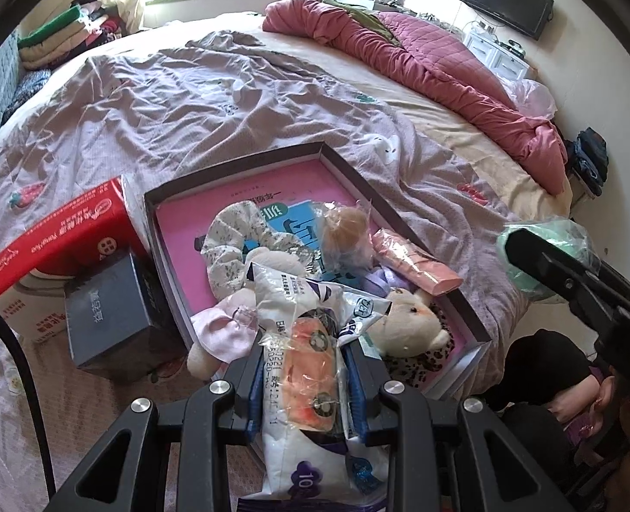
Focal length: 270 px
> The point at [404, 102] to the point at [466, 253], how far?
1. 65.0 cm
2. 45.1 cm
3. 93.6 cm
2.
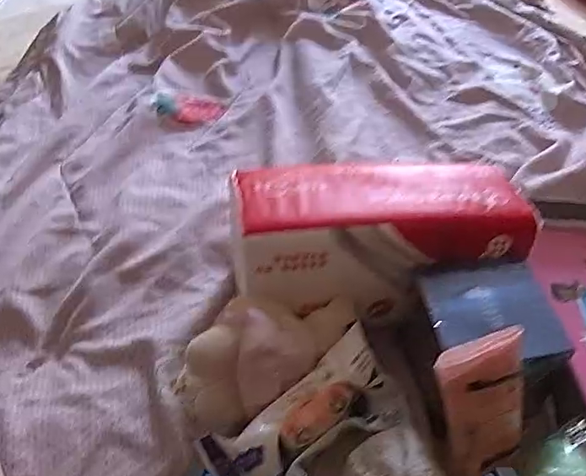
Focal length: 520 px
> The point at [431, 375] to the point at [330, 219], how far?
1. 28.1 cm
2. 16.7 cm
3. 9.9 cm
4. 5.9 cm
3.
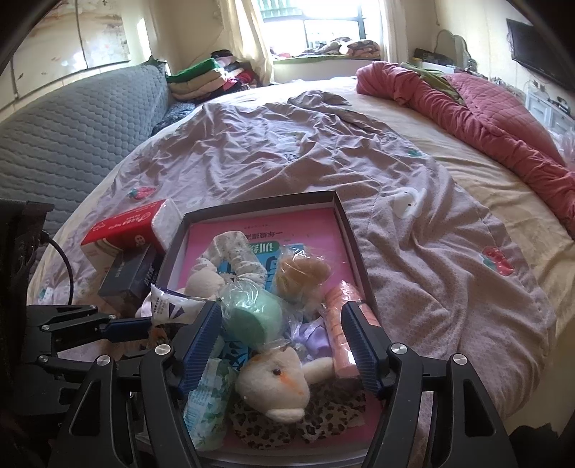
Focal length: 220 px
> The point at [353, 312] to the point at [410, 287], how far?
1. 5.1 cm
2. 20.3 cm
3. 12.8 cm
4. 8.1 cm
3.
